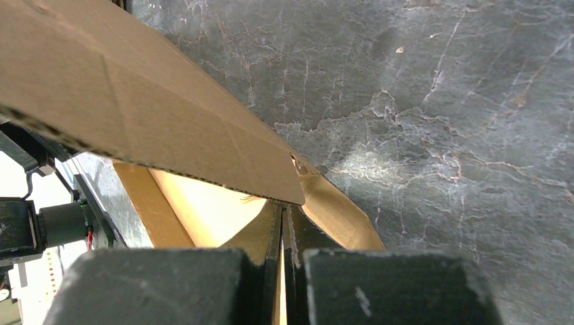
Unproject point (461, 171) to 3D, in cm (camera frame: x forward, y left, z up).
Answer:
(10.4, -6.3, -0.3)

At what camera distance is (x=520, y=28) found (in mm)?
89

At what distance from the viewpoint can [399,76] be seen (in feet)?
0.382

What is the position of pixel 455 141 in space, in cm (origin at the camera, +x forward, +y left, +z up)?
(10.5, -6.1, 0.8)

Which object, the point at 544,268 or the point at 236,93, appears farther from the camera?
the point at 236,93

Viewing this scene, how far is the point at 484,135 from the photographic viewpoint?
0.099 m

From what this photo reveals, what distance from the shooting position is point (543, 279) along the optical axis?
0.301 feet

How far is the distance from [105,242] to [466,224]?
0.459 m

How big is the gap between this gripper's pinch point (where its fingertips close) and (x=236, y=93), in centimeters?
8.0

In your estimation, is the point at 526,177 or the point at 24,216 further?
the point at 24,216

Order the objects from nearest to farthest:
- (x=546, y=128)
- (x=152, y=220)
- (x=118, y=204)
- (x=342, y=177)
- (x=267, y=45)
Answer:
1. (x=546, y=128)
2. (x=342, y=177)
3. (x=267, y=45)
4. (x=152, y=220)
5. (x=118, y=204)

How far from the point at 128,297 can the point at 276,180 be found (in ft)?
0.234

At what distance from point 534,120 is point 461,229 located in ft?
0.142

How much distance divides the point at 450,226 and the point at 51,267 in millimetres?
966

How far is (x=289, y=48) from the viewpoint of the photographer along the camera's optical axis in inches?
6.09

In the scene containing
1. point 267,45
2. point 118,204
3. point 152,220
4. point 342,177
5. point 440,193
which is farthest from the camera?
point 118,204

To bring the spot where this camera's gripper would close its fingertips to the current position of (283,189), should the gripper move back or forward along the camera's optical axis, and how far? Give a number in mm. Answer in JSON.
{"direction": "back", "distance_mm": 49}

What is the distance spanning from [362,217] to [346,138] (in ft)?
0.122

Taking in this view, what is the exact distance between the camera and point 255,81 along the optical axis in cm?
17.6

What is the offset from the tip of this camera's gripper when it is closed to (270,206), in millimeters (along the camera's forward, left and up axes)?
(-32, 5, 0)

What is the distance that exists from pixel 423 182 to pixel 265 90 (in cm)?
10.0

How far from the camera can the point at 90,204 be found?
45.9cm

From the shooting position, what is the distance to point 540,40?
8.7cm

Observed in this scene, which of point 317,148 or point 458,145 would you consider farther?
point 317,148

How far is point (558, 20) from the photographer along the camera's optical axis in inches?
3.30

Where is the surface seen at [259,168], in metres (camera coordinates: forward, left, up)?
(0.093, 0.008, -0.002)

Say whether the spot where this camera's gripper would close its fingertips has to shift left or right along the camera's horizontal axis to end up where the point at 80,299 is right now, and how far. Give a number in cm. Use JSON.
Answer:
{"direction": "left", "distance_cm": 2.0}
